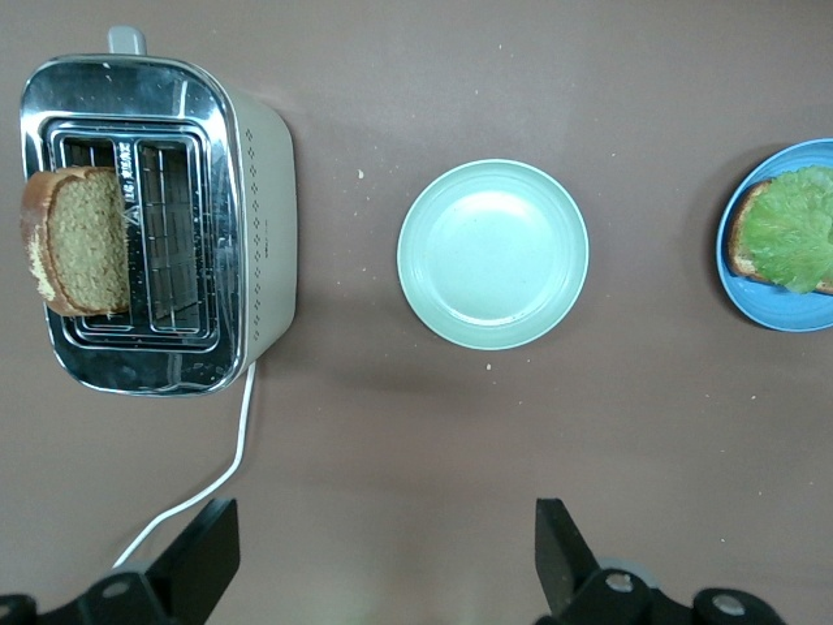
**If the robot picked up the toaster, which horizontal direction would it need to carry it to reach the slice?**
Left

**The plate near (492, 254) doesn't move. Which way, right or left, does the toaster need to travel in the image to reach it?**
Right

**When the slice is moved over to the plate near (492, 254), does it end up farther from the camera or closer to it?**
Farther

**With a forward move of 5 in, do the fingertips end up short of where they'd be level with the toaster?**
Yes

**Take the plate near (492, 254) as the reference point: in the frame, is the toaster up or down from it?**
Up

